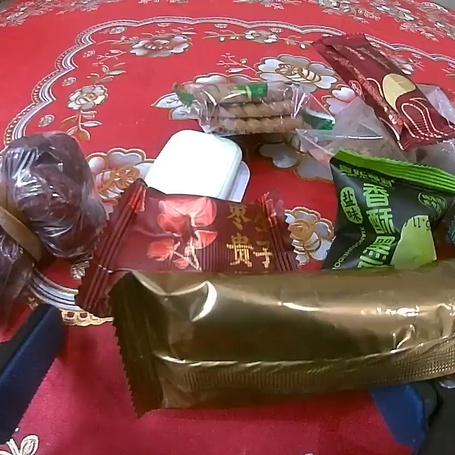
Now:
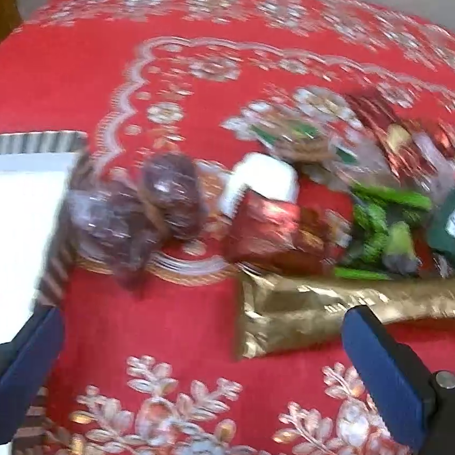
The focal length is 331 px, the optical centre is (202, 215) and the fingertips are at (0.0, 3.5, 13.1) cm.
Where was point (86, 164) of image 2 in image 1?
out of view
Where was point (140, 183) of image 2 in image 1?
[2, 179]
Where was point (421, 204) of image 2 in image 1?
[443, 183]
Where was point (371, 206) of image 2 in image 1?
[366, 189]
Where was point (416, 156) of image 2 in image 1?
[428, 112]
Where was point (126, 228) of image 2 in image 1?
out of view
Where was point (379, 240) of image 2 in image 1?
[384, 247]
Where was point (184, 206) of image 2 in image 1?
[45, 206]
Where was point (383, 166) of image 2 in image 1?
[380, 132]
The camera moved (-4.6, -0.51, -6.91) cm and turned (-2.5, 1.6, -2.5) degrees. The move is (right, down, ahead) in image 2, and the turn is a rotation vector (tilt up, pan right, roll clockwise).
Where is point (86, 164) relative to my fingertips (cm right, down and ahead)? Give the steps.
In image 1: out of view, so can't triangulate
Estimated depth ≈ 19.8 cm
Right of the camera ≈ -7.3 cm
Down from the camera ≈ -3.2 cm
From the fingertips = (right, down, depth) − fingertips = (-7.3, -3.2, 19.8) − (0.0, 3.5, 13.1) = (-7.3, -6.7, 6.7) cm
Is that point where the fingertips would close? no
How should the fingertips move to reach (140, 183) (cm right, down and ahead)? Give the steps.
In image 1: (2, 179)
Lens distortion: too large to triangulate
Estimated depth ≈ 17.2 cm
Right of the camera = (x − centre x) × depth / focal length = (140 − 202) × 17.2 / 331 = -3.2 cm
Down from the camera = (y − centre y) × depth / focal length = (183 − 215) × 17.2 / 331 = -1.7 cm
From the fingertips = (right, down, depth) − fingertips = (-3.2, -1.7, 17.2) − (0.0, 3.5, 13.1) = (-3.2, -5.2, 4.1) cm
Is that point where the fingertips would close? no
